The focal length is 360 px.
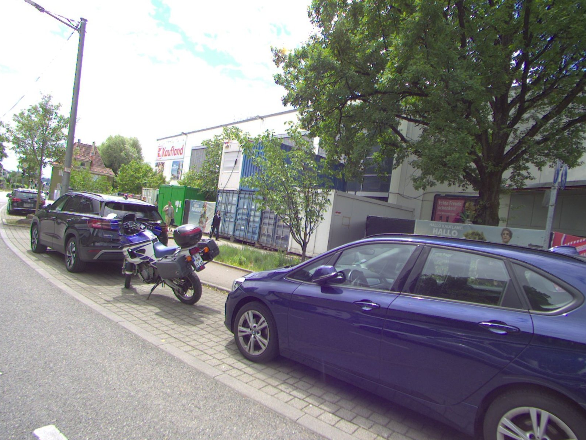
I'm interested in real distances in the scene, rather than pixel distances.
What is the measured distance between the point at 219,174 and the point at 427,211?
46.4 feet

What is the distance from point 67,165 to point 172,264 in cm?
1336

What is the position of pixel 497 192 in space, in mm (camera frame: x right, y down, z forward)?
(8455, -1093, 14872)

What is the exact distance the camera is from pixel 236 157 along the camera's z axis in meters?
20.8

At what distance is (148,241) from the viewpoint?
237 inches

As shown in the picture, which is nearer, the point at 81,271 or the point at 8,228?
the point at 81,271

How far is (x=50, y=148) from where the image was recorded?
686 inches

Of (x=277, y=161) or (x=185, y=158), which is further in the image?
(x=185, y=158)

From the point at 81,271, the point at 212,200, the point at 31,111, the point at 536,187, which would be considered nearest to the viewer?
the point at 81,271

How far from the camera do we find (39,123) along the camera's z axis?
15820mm

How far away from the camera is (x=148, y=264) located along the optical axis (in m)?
6.19

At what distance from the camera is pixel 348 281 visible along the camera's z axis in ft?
11.9

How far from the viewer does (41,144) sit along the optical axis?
56.8 ft

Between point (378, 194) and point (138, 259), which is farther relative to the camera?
point (378, 194)

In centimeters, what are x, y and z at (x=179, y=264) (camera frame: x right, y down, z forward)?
(-170, 65, 541)

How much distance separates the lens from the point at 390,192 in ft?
77.3

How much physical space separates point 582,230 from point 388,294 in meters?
19.0

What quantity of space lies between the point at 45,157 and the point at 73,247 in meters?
12.5

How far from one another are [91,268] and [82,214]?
1285 mm

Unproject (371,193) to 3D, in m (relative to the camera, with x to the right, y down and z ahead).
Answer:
(5.38, -1.74, 24.65)

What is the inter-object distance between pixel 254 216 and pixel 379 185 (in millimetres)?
9820

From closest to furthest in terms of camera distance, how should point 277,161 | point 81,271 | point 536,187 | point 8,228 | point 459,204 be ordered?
1. point 81,271
2. point 277,161
3. point 8,228
4. point 536,187
5. point 459,204

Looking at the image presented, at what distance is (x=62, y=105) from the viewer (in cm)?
1794
